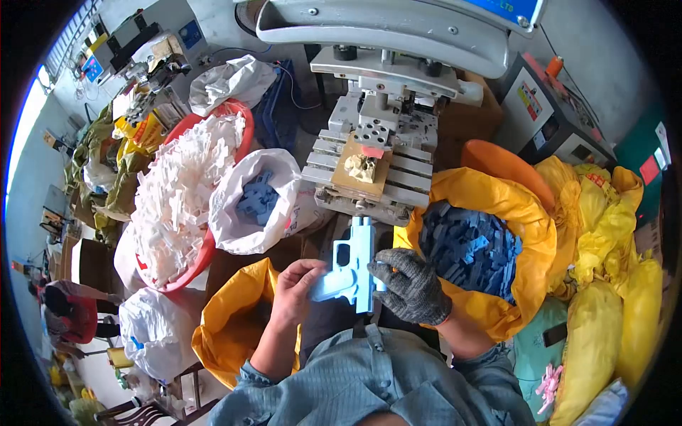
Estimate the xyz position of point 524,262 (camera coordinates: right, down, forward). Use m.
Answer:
(0.501, 0.118, 0.442)

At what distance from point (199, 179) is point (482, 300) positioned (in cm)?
101.8

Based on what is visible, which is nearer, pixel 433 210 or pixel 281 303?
pixel 281 303

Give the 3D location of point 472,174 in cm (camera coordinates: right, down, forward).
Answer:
(33.4, -11.8, 48.6)

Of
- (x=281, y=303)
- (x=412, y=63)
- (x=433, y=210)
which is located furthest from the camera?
(x=433, y=210)

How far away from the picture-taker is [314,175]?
391 mm

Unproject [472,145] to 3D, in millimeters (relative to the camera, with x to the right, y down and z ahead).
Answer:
(390, -225, 552)

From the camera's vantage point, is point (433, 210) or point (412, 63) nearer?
point (412, 63)

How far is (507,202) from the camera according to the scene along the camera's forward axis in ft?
1.475

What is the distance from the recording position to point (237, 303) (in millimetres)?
632

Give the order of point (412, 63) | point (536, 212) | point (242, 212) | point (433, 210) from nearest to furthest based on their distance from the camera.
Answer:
point (412, 63), point (536, 212), point (433, 210), point (242, 212)

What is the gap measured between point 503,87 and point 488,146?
859mm

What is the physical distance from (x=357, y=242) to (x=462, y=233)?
1.554 feet

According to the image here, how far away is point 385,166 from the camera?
38.1 cm

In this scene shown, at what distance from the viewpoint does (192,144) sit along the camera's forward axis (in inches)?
30.56

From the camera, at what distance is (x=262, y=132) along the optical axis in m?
1.094

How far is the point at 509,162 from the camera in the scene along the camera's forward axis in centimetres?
49.1

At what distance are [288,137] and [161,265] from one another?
116.0 centimetres

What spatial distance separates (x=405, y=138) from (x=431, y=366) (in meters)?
0.498

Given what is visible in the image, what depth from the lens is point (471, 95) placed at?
0.910m

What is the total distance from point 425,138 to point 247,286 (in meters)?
0.698

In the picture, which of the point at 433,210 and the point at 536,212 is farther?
the point at 433,210

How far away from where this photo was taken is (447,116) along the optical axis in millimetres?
1082
